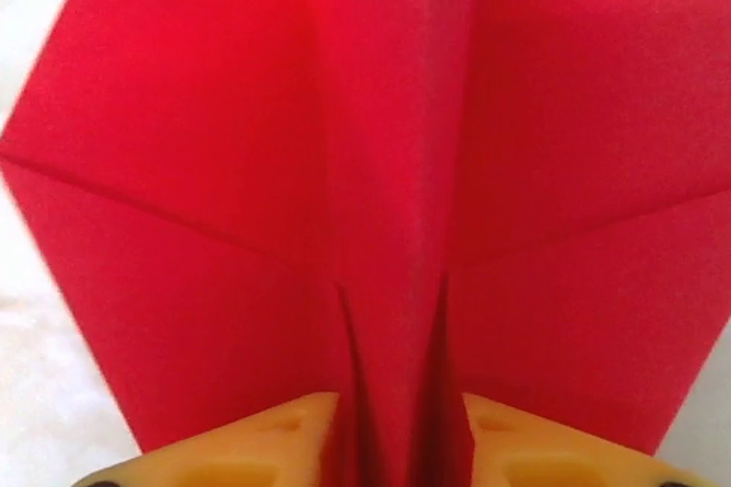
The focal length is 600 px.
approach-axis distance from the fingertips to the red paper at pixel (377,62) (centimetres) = 2.7
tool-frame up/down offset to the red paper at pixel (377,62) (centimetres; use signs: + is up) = 5.0
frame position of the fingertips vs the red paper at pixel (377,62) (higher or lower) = lower
